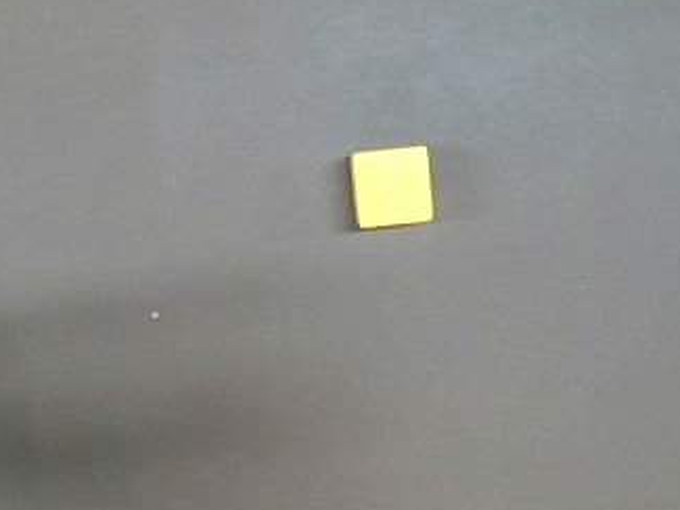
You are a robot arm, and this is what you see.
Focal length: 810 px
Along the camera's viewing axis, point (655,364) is 59.6 cm out.
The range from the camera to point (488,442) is 60.1 cm.
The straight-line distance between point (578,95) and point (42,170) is 38.0 cm.
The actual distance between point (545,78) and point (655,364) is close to 22.2 cm.
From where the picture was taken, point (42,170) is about 57.3 cm away.
